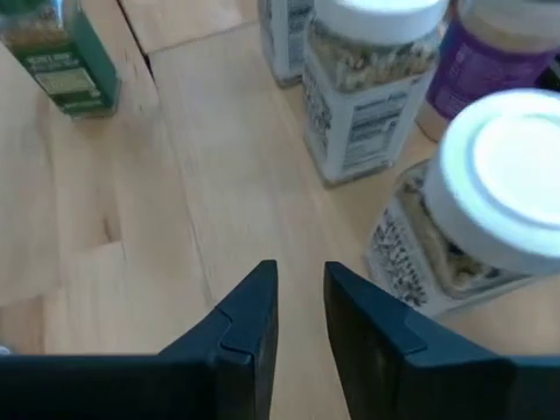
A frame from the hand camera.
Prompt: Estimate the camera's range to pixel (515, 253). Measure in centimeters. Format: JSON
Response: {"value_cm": 8.6}

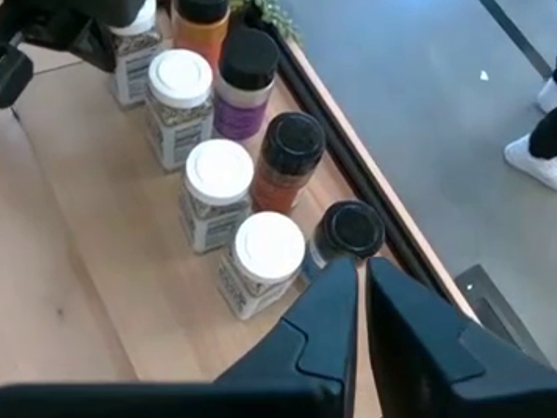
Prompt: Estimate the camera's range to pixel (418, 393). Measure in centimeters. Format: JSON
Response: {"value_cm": 6.9}

